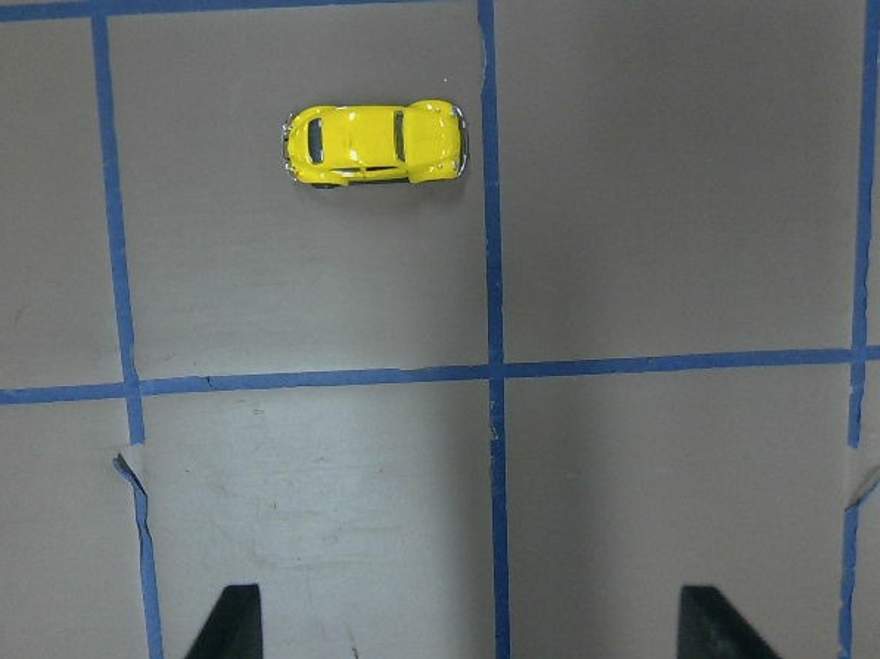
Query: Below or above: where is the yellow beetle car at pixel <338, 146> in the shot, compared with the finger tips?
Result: The yellow beetle car at pixel <338, 146> appears above the finger tips in the shot.
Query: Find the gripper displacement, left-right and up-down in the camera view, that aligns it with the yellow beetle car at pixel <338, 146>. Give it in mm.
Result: Just 57 mm left and 156 mm up.
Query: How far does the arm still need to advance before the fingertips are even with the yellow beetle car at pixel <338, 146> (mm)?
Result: About 265 mm along the axis.
